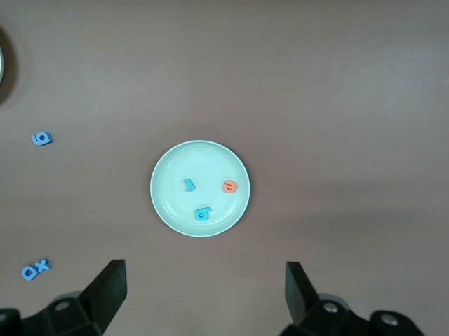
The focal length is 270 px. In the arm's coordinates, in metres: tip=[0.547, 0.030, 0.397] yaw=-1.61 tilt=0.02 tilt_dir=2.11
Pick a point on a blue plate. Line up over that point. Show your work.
Blue plate: pixel (200, 180)
Where the gripper would land: (222, 173)
Gap right in the picture ≈ -0.046 m
Gap up in the picture ≈ -0.014 m
Picture right, in the arm's axes = (cos(yaw), sin(yaw)) = (cos(-1.61), sin(-1.61)) = (-0.039, -0.999)
Picture up, in the arm's axes = (-sin(yaw), cos(yaw)) = (0.999, -0.039)
Move = gap right · picture right + gap up · picture up = -0.046 · (-0.039, -0.999) + (-0.014) · (0.999, -0.039) = (-0.012, 0.046) m
Target = tip + move = (0.547, 0.030) + (-0.012, 0.046) = (0.535, 0.076) m
Length of the move = √((-0.012)² + 0.046²) = 0.048 m
Already lined up (within 0.02 m)? 0.048 ≥ 0.02, so no
